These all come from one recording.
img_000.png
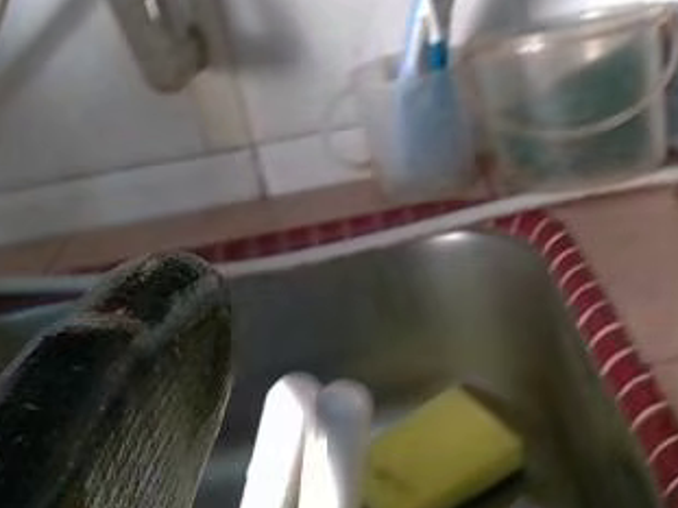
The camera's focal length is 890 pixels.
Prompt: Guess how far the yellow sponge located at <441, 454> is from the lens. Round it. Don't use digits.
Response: Twenty inches.

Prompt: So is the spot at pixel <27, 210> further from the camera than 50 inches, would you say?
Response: No.

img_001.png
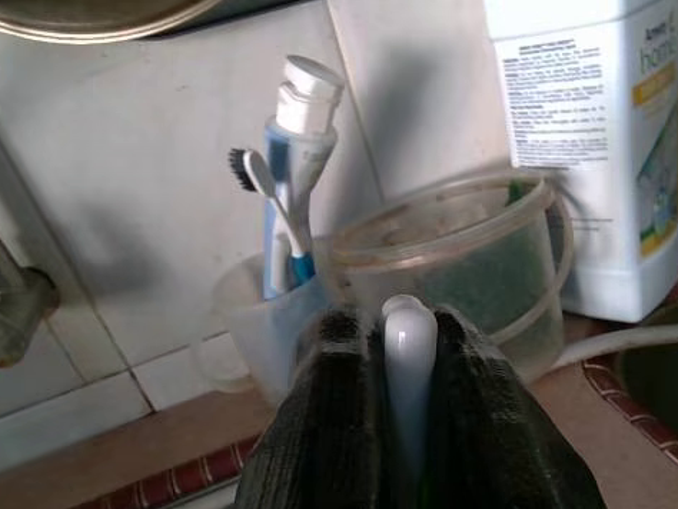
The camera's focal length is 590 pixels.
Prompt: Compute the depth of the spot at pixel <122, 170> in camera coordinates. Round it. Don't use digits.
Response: Thirteen inches.

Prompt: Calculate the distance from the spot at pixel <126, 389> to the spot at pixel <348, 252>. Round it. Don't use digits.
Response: Eight inches.

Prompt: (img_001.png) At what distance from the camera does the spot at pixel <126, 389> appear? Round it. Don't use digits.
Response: Fifteen inches.

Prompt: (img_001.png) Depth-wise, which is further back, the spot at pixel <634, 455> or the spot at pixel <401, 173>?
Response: The spot at pixel <401, 173>.

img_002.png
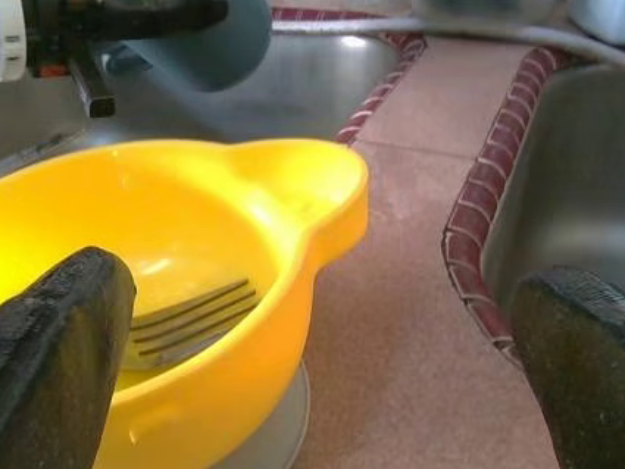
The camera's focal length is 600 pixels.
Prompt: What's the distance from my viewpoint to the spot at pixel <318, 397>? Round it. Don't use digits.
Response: Seven inches.

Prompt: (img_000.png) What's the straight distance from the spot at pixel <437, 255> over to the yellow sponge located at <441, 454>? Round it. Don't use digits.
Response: Five inches.

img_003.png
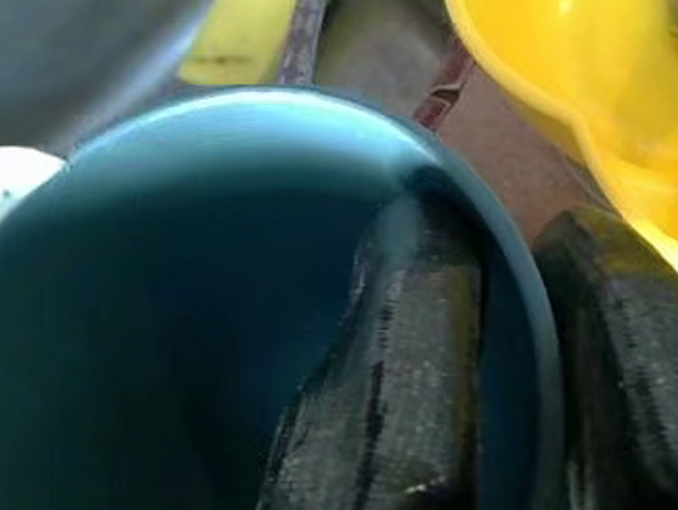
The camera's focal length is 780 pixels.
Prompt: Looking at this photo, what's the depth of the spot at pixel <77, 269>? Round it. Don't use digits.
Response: Four inches.

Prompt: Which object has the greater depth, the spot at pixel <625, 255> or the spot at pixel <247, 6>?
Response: The spot at pixel <247, 6>.

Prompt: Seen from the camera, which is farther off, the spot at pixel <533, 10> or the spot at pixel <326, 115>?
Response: The spot at pixel <533, 10>.

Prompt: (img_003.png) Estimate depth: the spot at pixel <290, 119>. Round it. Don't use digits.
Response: Three inches.

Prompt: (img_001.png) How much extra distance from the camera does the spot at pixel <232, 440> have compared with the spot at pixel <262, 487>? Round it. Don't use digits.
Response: Eleven inches.

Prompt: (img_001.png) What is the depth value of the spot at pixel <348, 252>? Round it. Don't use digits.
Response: Eleven inches.

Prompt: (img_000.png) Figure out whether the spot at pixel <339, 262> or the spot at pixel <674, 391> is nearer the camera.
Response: The spot at pixel <674, 391>.

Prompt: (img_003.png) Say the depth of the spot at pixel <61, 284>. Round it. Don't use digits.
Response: Four inches.

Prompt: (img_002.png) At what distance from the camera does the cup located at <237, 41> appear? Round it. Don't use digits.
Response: Thirteen inches.

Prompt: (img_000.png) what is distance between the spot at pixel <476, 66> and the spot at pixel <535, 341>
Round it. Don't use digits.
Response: Six inches.

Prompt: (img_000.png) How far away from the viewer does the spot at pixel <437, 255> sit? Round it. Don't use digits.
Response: Twenty inches.

